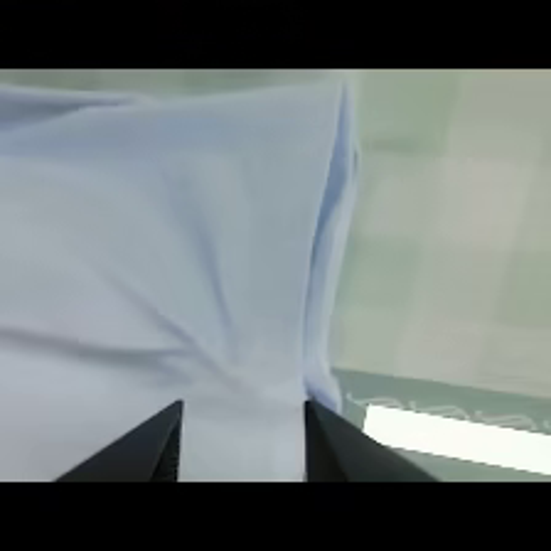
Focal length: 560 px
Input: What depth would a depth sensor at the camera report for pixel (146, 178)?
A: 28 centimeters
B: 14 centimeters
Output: A: 28 centimeters
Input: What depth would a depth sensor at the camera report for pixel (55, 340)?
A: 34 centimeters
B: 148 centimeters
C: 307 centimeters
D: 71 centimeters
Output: A: 34 centimeters
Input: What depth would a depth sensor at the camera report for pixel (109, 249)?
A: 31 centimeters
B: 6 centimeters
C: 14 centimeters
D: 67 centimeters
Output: A: 31 centimeters
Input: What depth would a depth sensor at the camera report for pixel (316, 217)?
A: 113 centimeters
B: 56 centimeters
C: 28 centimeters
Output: C: 28 centimeters
